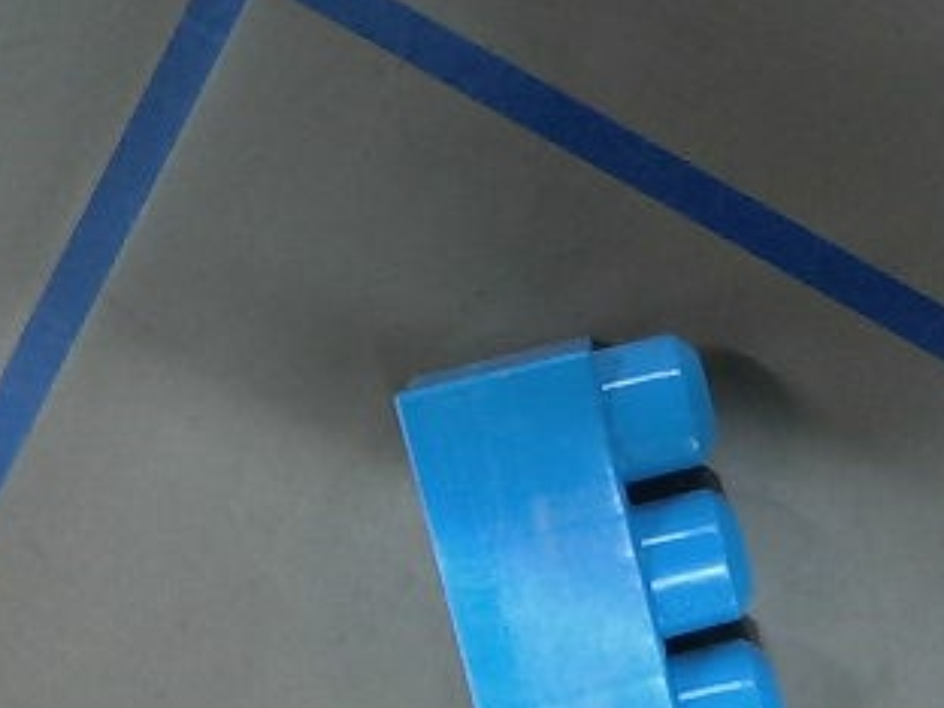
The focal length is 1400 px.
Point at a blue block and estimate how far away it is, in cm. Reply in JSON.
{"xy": [570, 579], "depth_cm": 26.1}
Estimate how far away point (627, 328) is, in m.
0.29
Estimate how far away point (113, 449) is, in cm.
28.7
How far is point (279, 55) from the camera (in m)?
0.28
